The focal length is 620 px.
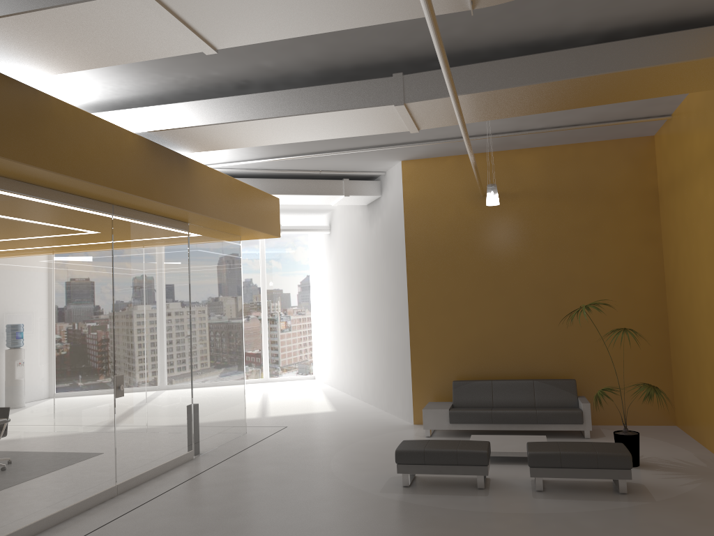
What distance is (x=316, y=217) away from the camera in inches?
657

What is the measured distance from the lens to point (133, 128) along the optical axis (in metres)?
7.01

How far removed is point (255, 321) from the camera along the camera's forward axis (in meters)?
17.8

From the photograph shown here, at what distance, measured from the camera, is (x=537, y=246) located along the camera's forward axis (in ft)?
33.0

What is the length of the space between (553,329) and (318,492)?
503cm

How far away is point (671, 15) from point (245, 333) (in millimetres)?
14146

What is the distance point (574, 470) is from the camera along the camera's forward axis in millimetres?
6306

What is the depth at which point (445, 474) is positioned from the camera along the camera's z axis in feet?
23.6

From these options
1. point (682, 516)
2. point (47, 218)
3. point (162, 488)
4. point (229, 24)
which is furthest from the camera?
point (162, 488)

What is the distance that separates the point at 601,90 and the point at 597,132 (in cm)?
339

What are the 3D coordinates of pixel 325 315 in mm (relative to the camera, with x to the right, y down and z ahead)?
(-855, 1287, 16663)

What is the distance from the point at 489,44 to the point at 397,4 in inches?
77.9

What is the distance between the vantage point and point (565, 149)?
10.1 m

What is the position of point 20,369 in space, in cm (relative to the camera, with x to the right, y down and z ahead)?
(-309, 93, 568)

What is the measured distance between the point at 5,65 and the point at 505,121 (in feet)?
20.1

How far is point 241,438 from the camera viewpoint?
32.2 ft

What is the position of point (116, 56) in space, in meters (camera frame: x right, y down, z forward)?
(-1.97, -1.74, 5.08)

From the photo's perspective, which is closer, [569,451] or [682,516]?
[682,516]

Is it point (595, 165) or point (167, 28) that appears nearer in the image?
point (167, 28)

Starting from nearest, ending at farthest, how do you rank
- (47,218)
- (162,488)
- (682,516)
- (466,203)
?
(682,516) → (47,218) → (162,488) → (466,203)

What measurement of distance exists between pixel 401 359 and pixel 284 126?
211 inches

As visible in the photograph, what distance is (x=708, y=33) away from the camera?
5588 mm

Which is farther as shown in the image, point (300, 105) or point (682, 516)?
point (300, 105)
